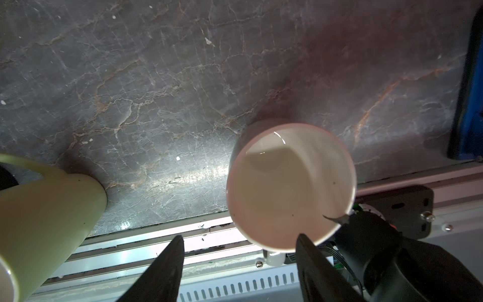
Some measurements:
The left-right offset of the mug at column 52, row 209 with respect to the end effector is 17 centimetres left.
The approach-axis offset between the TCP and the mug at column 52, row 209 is 5 centimetres.
